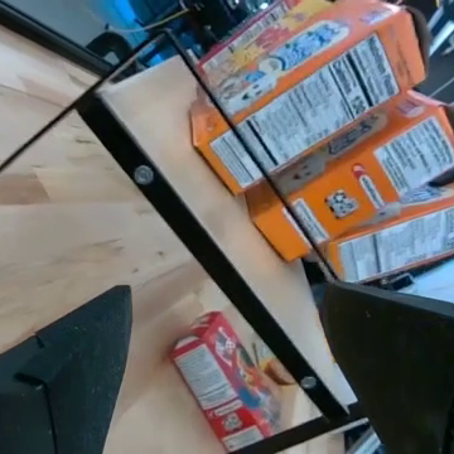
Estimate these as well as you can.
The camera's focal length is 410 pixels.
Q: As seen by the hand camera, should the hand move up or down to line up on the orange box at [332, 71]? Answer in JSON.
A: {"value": "up"}
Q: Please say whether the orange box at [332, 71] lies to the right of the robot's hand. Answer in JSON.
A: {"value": true}
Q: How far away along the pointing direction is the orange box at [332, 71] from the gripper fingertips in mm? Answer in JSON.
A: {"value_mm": 116}
